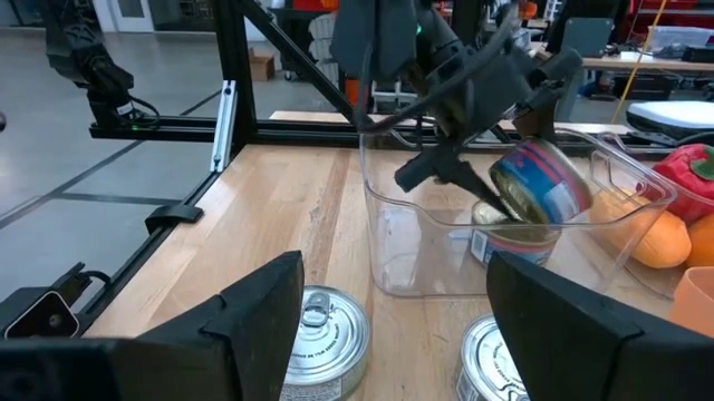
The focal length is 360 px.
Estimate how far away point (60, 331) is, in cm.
26.5
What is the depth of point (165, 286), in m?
0.336
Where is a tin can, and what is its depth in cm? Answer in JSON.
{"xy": [529, 243], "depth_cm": 28.4}
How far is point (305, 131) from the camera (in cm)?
63.2
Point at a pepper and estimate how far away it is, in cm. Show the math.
Pixel: (685, 166)
Edge pixels: (683, 146), (683, 219)
Span in pixels = 219 - 146 = 73 px
Physical span ≈ 7.4 cm
Distance from the camera = focal length · physical span / span in pixels = 360 · 7.4 / 73 = 36.5 cm
